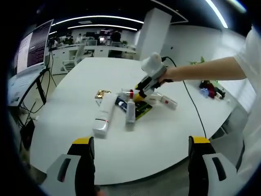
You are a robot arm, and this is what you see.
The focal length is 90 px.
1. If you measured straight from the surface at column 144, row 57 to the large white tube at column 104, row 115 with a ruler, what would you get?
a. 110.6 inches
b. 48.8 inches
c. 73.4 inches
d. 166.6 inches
a
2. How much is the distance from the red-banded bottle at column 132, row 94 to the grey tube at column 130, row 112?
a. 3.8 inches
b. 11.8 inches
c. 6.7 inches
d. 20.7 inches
a
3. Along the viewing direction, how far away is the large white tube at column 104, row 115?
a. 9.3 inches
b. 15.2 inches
a
